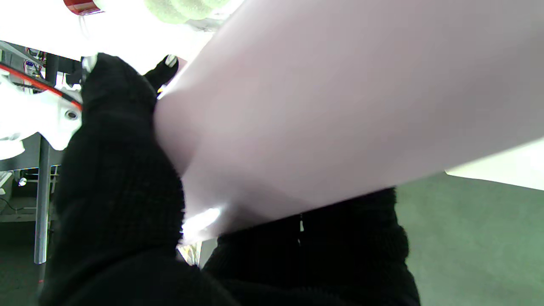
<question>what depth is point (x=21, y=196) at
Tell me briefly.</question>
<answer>213.5 cm from the camera.</answer>
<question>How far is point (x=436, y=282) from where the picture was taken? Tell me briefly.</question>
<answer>Depth: 48.3 cm.</answer>
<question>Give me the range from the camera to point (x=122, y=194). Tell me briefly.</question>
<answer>5.5 cm or so.</answer>
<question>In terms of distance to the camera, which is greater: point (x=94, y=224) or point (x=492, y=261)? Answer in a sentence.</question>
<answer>Point (x=492, y=261) sits farther back.</answer>
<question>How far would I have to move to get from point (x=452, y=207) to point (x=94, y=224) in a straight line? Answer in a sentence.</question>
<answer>I'd say 60.0 cm.</answer>
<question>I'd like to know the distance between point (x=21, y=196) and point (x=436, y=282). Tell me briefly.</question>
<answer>Roughly 313.5 cm in a straight line.</answer>
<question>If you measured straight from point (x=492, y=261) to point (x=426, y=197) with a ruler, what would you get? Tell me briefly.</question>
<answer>About 15.2 cm, straight-line.</answer>
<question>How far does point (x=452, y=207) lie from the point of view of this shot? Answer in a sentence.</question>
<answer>Its depth is about 47.3 cm.</answer>
